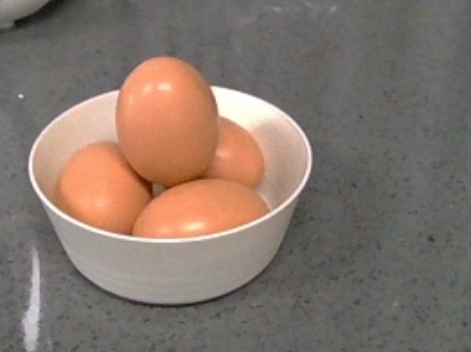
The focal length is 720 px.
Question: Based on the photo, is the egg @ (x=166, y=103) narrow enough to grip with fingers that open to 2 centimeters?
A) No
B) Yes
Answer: A

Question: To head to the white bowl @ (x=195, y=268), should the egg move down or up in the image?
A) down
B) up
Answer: A

